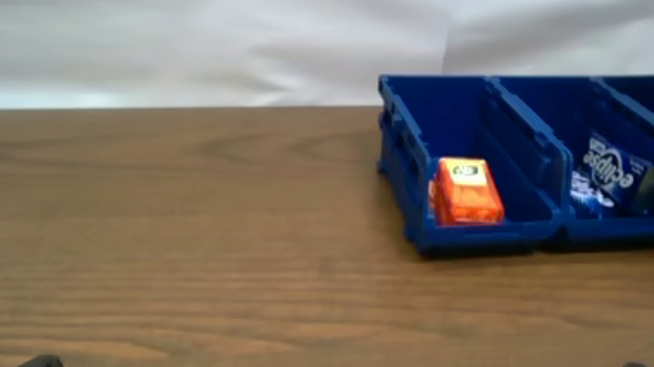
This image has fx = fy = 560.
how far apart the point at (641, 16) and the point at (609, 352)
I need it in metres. 0.410 m
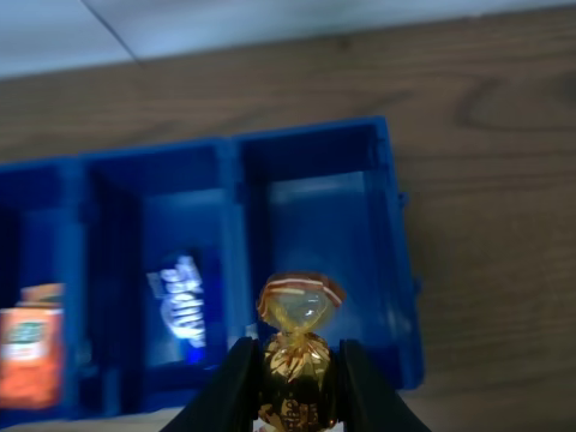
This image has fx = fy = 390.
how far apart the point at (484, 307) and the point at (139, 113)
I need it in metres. 0.337 m
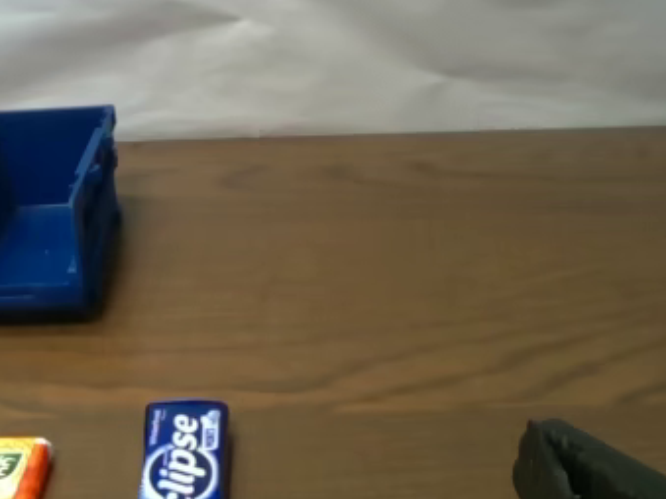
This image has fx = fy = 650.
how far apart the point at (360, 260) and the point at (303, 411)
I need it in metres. 0.143 m
